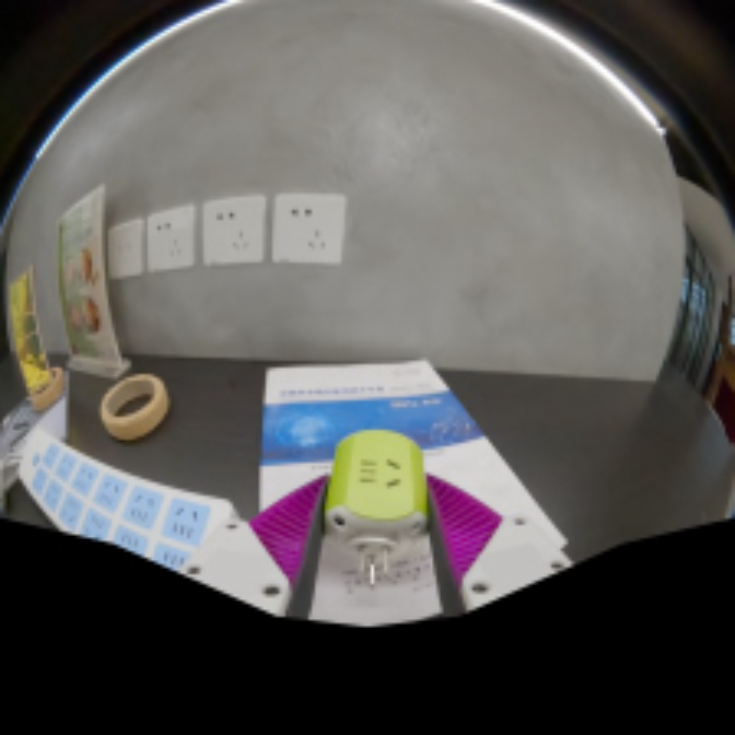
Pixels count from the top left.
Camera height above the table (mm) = 206
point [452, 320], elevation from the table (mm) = 80
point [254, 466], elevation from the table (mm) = 0
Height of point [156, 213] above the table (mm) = 231
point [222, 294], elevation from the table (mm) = 101
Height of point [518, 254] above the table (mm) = 193
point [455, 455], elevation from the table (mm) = 21
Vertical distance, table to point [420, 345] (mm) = 37
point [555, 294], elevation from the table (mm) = 147
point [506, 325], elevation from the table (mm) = 81
